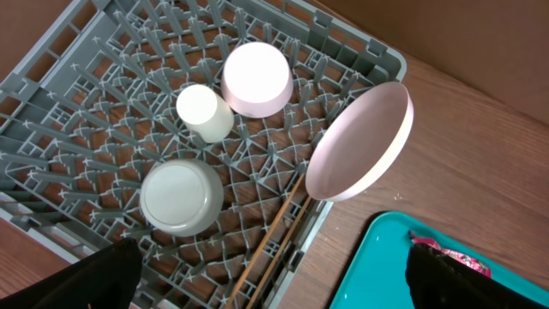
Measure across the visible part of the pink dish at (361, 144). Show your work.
Physical size ~ 16.9 cm
Edge pixels: (313, 197), (407, 93)
Apparent size = sqrt((407 - 313)**2 + (197 - 93)**2) = 140 px
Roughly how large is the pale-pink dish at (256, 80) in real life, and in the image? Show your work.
Physical size ~ 11.2 cm
Edge pixels: (257, 42), (257, 117)
Apparent size = 117 - 42 = 75 px
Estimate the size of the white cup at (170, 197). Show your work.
Physical size ~ 11.1 cm
Edge pixels: (140, 197), (222, 197)
Apparent size = 222 - 140 = 82 px
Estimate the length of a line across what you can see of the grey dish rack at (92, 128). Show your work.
Physical size ~ 45.0 cm
Edge pixels: (54, 21), (283, 200)
Apparent size = sqrt((283 - 54)**2 + (200 - 21)**2) = 291 px
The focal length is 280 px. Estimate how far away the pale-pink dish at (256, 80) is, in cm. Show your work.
Distance = focal length * physical size / apparent size = 280 * 11.2 / 75 = 41.8 cm
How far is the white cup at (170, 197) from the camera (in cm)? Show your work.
Distance = focal length * physical size / apparent size = 280 * 11.1 / 82 = 37.9 cm
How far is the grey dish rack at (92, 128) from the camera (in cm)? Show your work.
Distance = focal length * physical size / apparent size = 280 * 45.0 / 291 = 43.3 cm
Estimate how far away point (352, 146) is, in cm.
40.2
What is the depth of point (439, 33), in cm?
45.5
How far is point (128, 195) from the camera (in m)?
0.457
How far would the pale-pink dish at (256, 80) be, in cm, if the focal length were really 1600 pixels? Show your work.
Distance = focal length * physical size / apparent size = 1600 * 11.2 / 75 = 238.9 cm
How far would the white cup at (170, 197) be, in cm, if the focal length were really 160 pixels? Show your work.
Distance = focal length * physical size / apparent size = 160 * 11.1 / 82 = 21.7 cm
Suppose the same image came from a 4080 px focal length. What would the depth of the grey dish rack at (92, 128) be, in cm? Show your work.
Distance = focal length * physical size / apparent size = 4080 * 45.0 / 291 = 630.9 cm
